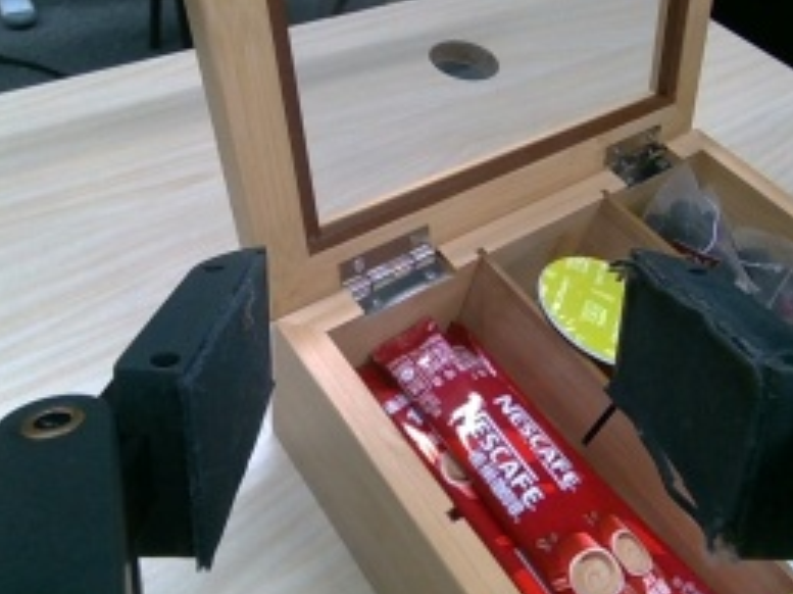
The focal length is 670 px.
How wide is the silver hinge at (399, 267) where the fingers would close on it?
Answer: 18 mm
